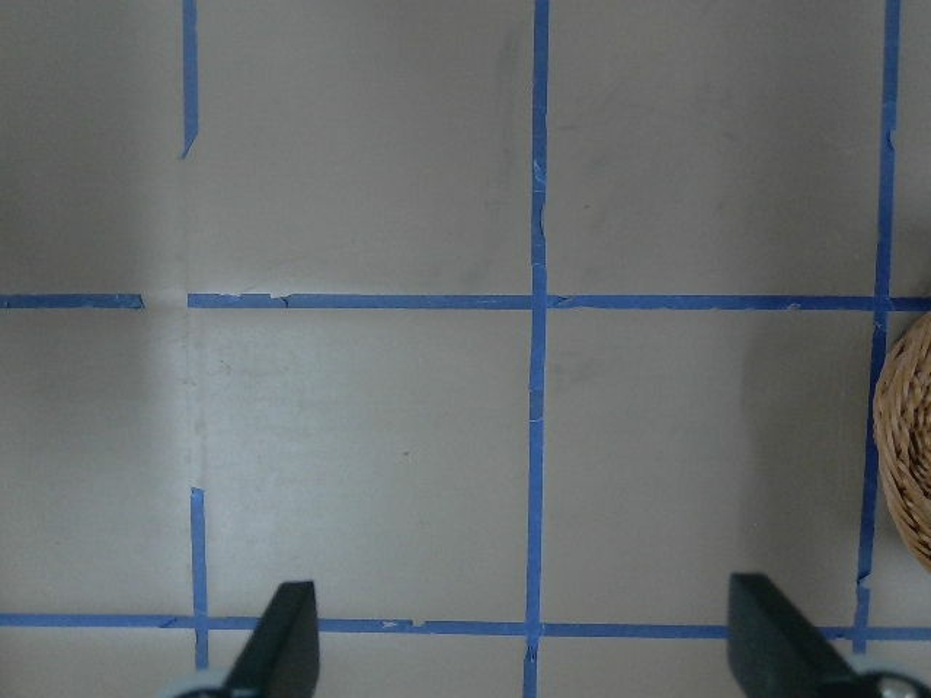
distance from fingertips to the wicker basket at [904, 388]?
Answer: Distance is 34.8 centimetres.
